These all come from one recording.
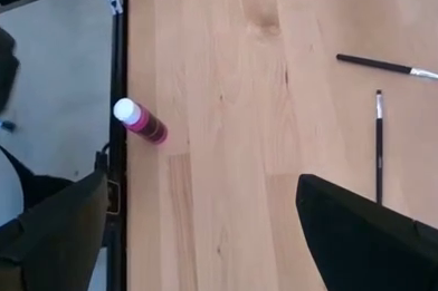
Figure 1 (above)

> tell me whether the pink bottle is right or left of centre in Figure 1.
left
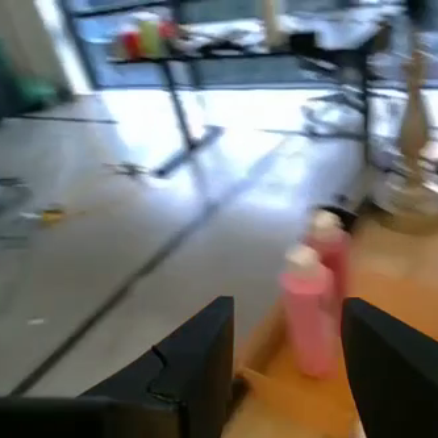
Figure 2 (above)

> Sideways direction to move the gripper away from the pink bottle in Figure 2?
left
